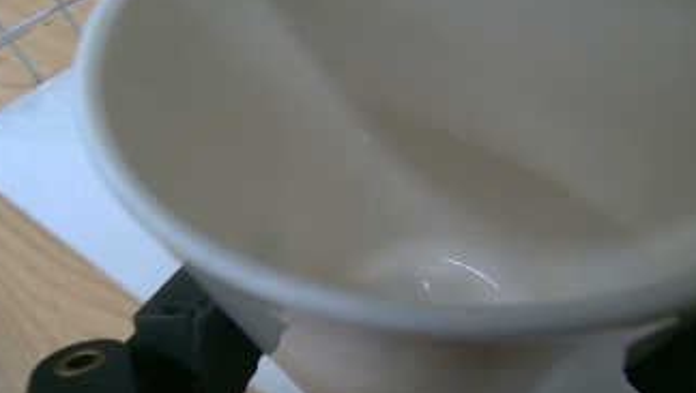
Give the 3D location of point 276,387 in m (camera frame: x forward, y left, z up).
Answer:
(0.139, 0.021, -0.057)

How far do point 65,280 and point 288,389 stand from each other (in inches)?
3.51

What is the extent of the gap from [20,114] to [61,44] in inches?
2.33

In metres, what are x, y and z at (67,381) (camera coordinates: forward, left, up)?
(0.063, 0.036, -0.024)

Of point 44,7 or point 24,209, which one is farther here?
point 44,7

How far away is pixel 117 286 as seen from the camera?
163 mm

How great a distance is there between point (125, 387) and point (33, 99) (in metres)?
0.21

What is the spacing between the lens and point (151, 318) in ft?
0.23

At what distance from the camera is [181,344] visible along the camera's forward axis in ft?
0.23

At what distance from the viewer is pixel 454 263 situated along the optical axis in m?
0.14

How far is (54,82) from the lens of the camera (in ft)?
0.76

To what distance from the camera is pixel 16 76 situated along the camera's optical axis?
0.798ft

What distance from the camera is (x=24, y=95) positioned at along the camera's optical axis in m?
0.23

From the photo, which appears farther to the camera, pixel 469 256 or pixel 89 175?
pixel 89 175

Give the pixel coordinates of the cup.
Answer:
[450, 172]

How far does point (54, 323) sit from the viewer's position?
0.518ft

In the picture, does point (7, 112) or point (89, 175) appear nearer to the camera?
point (89, 175)

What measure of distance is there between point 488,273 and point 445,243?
1.6 centimetres
